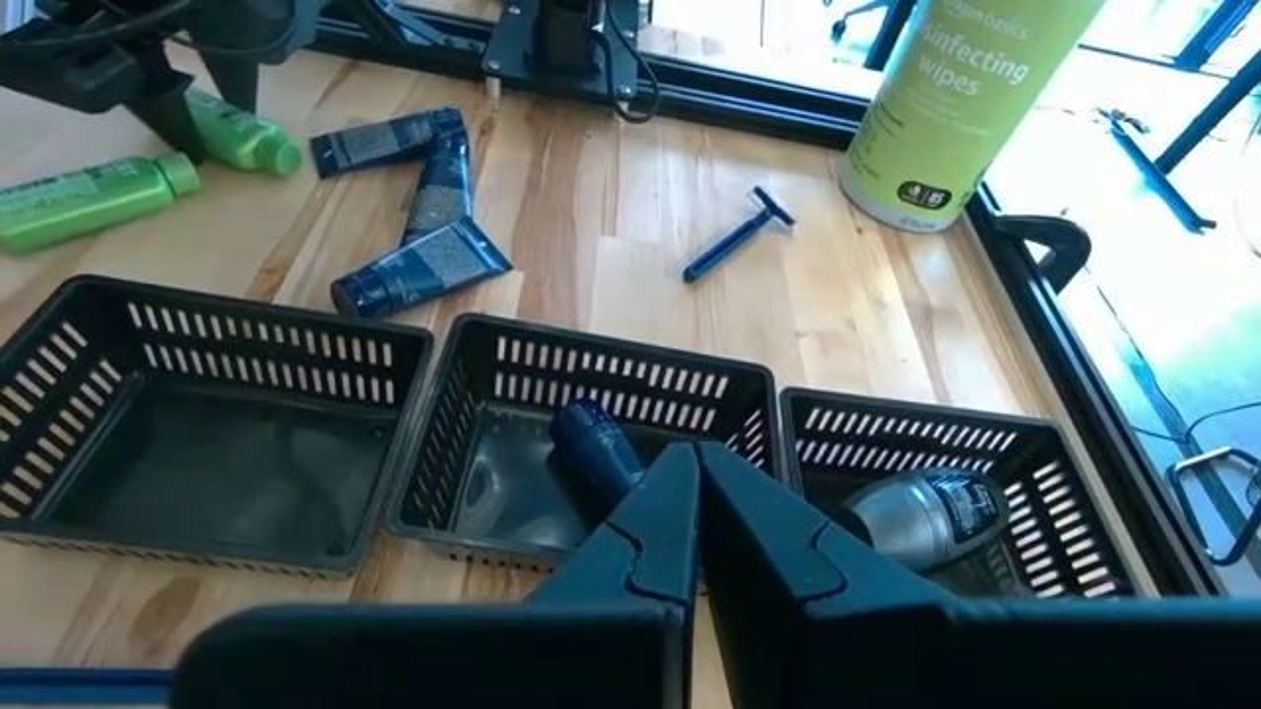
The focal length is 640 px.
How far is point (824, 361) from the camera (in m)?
0.40
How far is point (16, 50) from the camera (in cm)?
28.6
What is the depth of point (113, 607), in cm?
24.0
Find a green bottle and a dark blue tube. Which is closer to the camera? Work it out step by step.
Green bottle: at (60, 207), depth ≈ 33.2 cm
Dark blue tube: at (597, 453), depth ≈ 28.9 cm
Comparison: 28.9 < 33.2
Closer: dark blue tube
